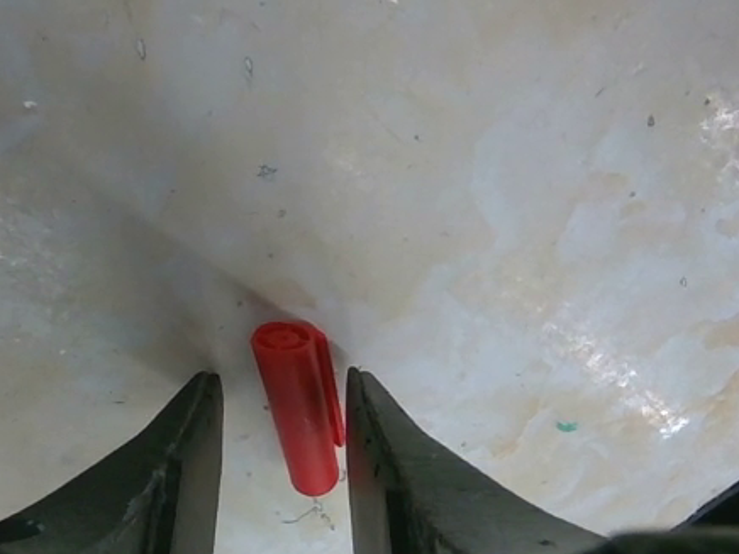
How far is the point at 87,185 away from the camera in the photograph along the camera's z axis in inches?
4.85

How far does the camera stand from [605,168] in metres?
0.145

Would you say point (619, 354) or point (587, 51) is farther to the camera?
point (619, 354)

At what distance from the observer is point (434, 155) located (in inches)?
5.35

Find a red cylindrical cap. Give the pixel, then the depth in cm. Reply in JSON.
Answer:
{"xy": [297, 422], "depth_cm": 15.1}

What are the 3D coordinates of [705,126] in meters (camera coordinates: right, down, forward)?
(0.062, -0.028, 0.146)

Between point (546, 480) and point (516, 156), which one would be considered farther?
point (546, 480)

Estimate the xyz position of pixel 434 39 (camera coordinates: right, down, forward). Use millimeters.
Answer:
(10, -40, 125)

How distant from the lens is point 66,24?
11.0 centimetres

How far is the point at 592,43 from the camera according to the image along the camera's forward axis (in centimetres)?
13.2

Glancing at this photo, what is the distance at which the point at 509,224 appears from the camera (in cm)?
14.7

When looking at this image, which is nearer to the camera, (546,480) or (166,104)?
(166,104)

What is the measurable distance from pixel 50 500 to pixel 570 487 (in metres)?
0.143

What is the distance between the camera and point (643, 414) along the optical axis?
0.599ft

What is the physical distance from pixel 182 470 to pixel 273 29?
0.070 meters

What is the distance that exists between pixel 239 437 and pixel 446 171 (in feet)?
0.239

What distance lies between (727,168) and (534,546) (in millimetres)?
103

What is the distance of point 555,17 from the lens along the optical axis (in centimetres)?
12.8
